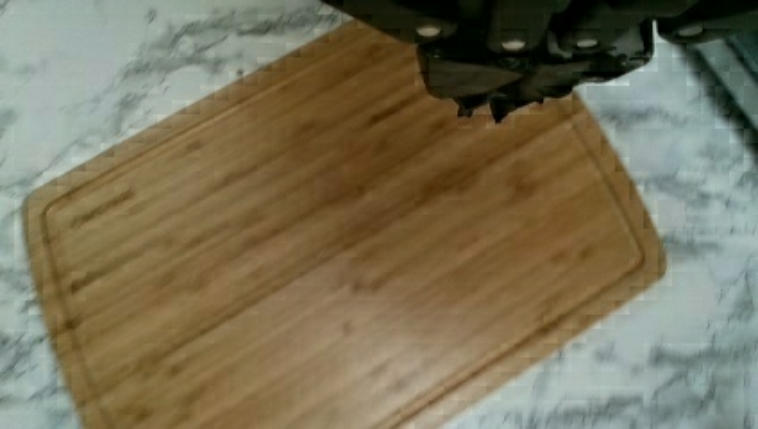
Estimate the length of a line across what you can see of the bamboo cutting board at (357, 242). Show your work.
Actual size ≈ 42.6 cm
Opposite edges: (73, 392), (590, 120)
Apparent size = √((590 - 73)² + (392 - 120)²) = 584 px
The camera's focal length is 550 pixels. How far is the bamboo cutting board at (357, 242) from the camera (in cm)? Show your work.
Depth = focal length × actual size / apparent size = 550 × 42.6 / 584 = 40.1 cm
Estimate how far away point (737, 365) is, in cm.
40.1
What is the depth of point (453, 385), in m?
0.384
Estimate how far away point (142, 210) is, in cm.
41.4
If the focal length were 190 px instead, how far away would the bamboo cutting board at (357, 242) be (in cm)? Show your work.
Depth = focal length × actual size / apparent size = 190 × 42.6 / 584 = 13.9 cm
